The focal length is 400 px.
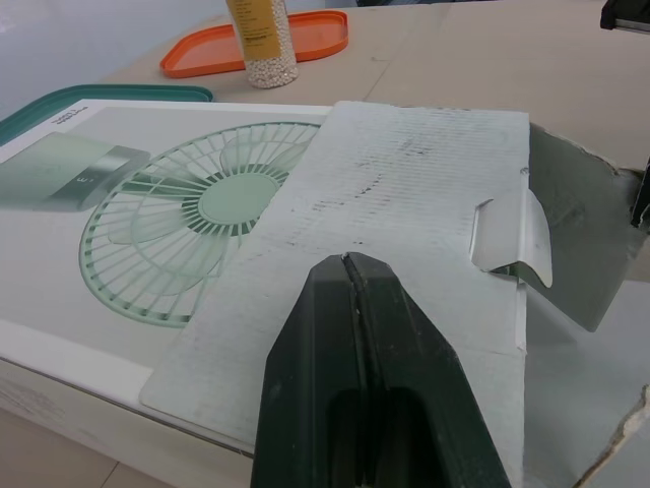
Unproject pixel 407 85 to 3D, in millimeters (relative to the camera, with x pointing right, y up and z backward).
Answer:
(77, 148, -368)

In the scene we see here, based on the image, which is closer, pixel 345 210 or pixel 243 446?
pixel 243 446

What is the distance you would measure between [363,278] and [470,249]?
0.050 metres

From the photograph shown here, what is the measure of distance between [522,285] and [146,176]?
0.141 metres

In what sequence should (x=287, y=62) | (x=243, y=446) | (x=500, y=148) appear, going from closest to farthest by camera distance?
1. (x=243, y=446)
2. (x=500, y=148)
3. (x=287, y=62)

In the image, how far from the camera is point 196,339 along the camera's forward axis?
0.098 m

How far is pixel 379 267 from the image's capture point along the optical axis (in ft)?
0.290

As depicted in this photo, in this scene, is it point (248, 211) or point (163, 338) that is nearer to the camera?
point (163, 338)

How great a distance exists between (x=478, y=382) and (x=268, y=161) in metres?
0.113

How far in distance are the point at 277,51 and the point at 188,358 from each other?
365mm

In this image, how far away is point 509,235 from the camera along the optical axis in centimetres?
11.4

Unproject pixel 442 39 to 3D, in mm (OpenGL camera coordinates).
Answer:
(131, 230, -441)

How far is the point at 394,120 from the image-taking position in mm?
145

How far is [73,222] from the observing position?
0.146 m

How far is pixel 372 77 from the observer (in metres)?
0.392

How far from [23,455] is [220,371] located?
13.9 cm

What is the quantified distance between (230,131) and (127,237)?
0.200ft

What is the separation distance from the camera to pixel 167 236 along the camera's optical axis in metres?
0.135

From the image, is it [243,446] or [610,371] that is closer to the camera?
[243,446]

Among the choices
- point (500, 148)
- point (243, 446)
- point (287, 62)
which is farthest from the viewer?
point (287, 62)

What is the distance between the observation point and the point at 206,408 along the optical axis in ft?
0.285

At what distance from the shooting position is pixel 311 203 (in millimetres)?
124

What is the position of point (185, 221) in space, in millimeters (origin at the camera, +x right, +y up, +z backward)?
(-49, 8, -140)
